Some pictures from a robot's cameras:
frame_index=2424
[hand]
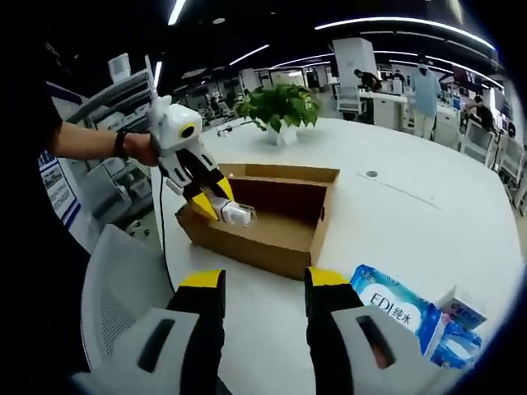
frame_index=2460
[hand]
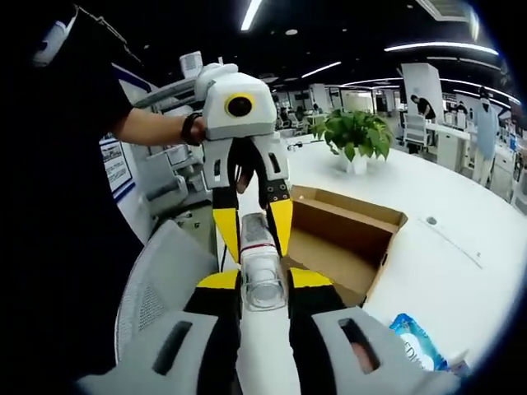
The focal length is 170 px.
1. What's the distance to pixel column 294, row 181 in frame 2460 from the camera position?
77.6 cm
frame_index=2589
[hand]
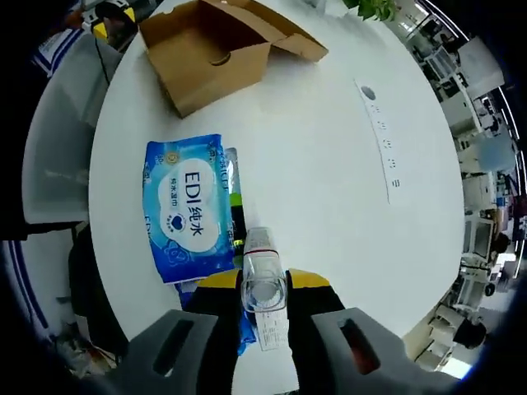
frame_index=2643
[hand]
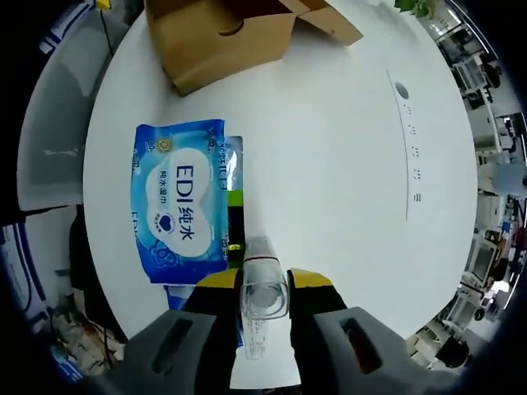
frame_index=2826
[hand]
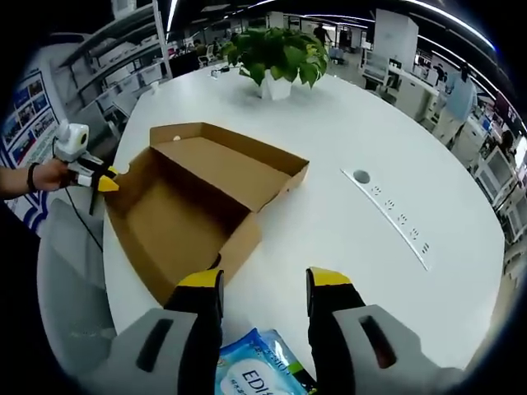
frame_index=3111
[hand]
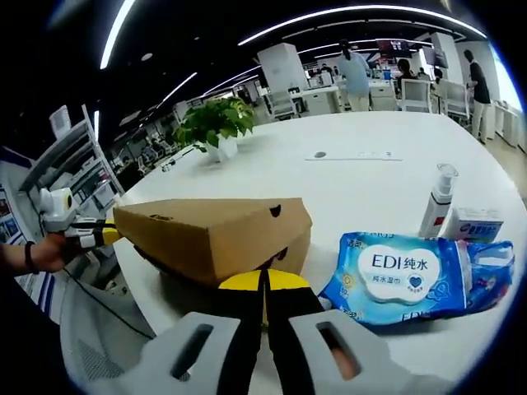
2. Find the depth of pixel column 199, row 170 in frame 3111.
80.5 cm
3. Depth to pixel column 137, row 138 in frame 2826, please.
52.8 cm
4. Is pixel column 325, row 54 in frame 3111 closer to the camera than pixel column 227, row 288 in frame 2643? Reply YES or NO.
NO
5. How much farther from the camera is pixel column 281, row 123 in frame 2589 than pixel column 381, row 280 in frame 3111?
11.8 cm
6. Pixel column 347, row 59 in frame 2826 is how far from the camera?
328.2 cm
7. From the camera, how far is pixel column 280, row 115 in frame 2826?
49.6 cm
